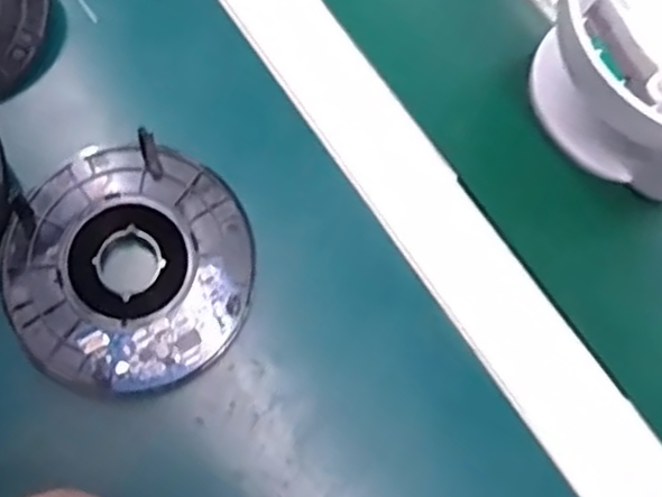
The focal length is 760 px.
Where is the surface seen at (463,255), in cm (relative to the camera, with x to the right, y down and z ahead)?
(5.7, 0.2, 35.0)

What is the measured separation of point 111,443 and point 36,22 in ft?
0.626

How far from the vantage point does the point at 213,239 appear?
321 mm

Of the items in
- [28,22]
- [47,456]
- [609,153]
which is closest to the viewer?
[47,456]

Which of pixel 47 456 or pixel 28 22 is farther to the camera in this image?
pixel 28 22

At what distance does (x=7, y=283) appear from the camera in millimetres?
302

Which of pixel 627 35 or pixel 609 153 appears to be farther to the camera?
pixel 609 153

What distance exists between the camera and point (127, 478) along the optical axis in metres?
0.308

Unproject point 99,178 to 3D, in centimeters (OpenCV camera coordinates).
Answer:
(-10.0, -3.0, 31.7)

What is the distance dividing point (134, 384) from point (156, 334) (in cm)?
2.0

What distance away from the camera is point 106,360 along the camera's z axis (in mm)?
291

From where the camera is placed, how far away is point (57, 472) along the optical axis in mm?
300

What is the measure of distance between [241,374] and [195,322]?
3.6cm

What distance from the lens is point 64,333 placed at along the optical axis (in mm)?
300

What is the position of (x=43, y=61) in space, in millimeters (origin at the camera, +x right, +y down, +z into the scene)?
(-138, -90, 345)

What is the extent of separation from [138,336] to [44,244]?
5.8 centimetres

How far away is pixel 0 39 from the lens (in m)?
0.328

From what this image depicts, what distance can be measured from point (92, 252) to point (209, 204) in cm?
5.3

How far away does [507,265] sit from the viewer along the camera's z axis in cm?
35.3

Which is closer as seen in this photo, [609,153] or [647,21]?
[647,21]

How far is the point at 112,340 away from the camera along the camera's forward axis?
0.293m

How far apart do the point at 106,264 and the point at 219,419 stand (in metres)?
0.079

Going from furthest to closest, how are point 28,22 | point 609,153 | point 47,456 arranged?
point 609,153
point 28,22
point 47,456
